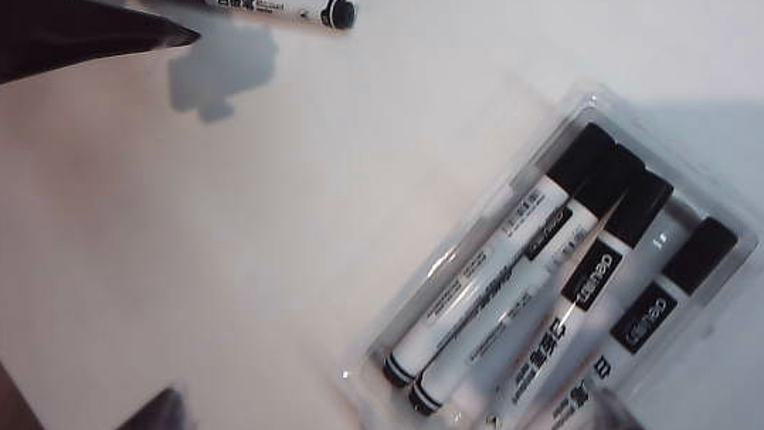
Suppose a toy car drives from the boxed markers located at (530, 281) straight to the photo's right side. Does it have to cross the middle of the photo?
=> no
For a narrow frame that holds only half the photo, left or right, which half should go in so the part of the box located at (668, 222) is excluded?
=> left
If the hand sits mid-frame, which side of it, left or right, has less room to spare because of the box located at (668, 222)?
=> right
